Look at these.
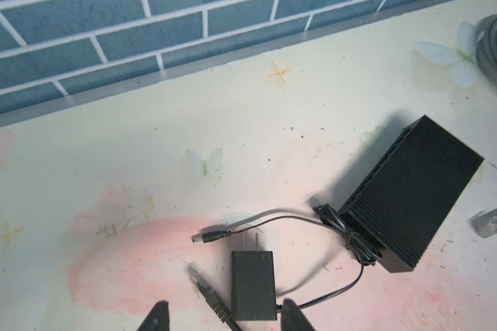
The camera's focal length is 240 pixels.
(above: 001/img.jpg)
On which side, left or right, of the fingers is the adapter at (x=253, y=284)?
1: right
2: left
1
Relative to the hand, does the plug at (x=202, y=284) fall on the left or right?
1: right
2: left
2
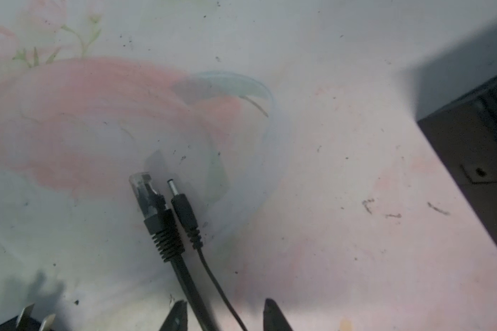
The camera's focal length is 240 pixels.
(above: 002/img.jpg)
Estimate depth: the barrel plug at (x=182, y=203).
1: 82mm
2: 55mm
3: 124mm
3
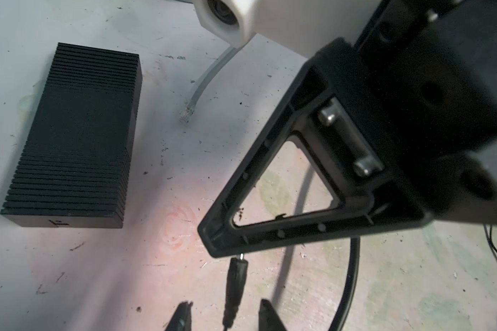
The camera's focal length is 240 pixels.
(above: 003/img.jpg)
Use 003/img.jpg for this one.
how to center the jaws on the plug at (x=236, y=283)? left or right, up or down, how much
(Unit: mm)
right: 7mm / up: 4mm
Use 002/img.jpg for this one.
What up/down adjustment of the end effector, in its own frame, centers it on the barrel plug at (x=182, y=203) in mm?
up: 19mm
